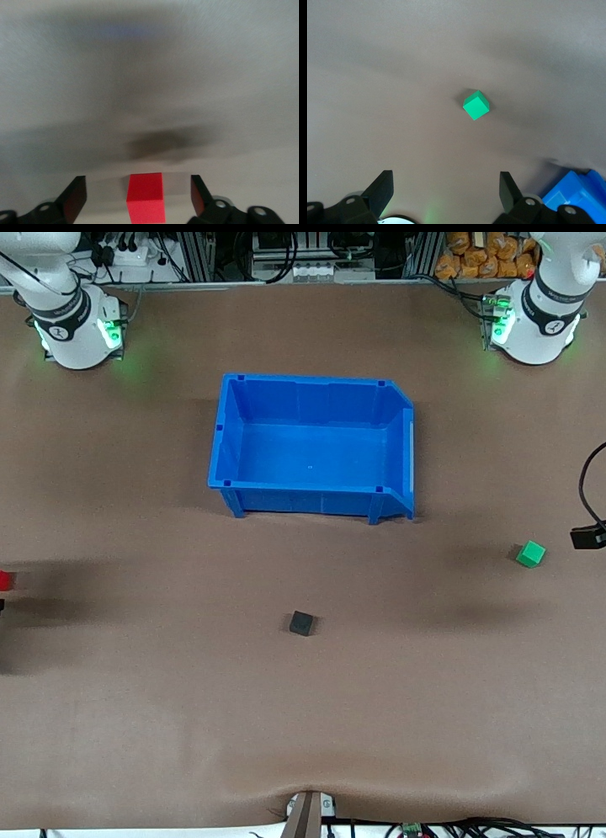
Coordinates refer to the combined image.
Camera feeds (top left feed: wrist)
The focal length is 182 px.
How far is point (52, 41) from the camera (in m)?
0.137
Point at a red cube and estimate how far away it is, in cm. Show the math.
Location: (146, 197)
Opposite edges: (126, 200), (163, 197)
Size in the image = √((163 - 126)² + (200 - 197)²) = 37 px
Actual size ≈ 3.6 cm
Depth = focal length × actual size / size in the image = 182 × 3.6 / 37 = 17.7 cm
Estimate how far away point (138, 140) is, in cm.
17.9
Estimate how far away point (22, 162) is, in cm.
19.5
